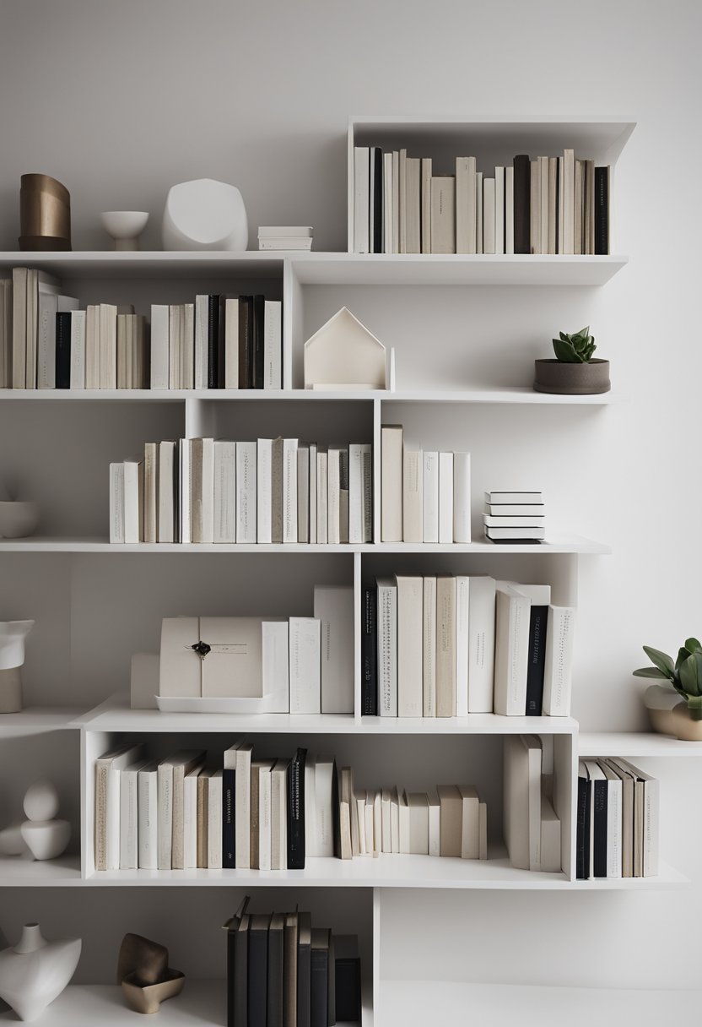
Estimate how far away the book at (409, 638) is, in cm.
204.7
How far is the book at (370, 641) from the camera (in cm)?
206.1
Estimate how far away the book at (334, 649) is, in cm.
209.8
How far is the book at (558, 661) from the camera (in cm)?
205.3
